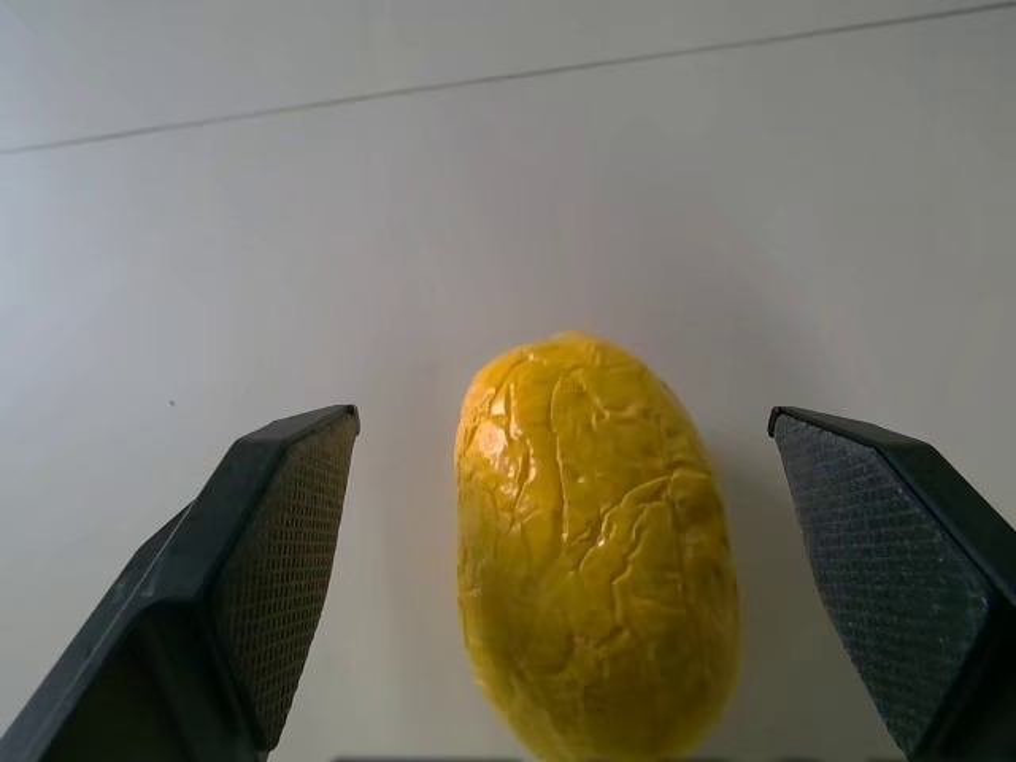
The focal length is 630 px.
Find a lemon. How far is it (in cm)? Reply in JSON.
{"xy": [597, 586], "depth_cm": 8.6}
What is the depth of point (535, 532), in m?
0.091
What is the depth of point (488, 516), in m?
0.097
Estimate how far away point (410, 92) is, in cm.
20.9
